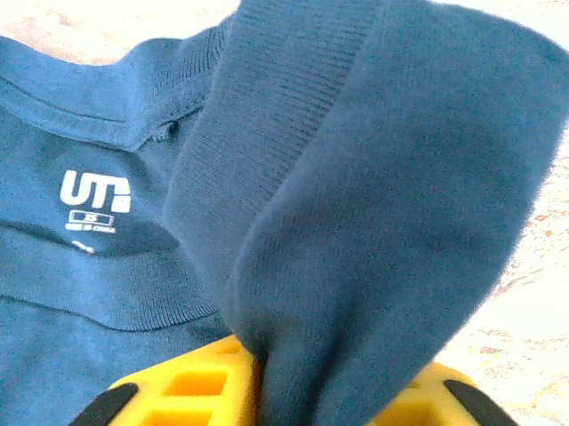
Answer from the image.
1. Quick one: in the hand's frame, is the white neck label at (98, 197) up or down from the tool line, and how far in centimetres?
Up 1.5 cm
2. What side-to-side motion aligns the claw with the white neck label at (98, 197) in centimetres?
Left 8.1 cm
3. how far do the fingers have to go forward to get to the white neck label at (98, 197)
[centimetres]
6.8 cm
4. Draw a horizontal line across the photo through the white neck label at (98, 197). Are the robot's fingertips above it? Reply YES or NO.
NO
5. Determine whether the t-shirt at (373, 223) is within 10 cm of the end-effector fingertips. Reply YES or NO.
YES
